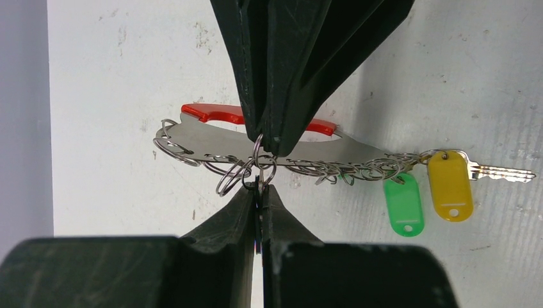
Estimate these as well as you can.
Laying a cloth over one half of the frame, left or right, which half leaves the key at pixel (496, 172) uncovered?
left
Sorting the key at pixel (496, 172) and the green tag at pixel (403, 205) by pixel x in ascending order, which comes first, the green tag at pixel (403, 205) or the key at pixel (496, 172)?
the green tag
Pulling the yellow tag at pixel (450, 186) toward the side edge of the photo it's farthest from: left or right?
left
